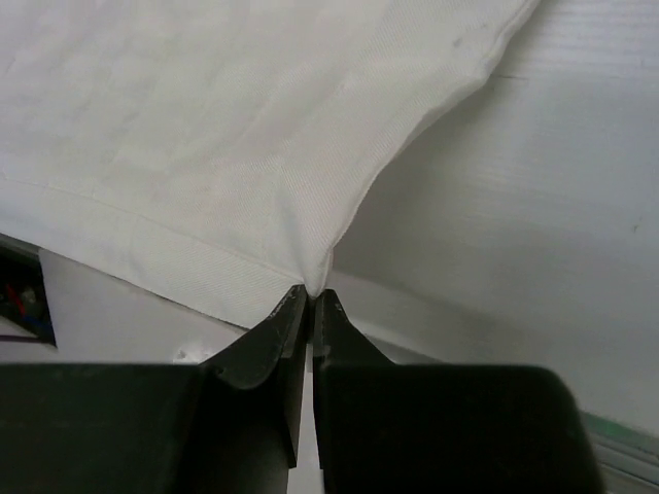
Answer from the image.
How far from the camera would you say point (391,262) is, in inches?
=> 9.4 inches
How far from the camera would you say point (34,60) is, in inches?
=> 11.6 inches
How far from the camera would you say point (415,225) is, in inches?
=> 8.8 inches
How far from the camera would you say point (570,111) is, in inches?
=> 6.9 inches
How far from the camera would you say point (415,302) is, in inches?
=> 9.4 inches
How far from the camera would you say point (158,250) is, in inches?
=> 9.4 inches
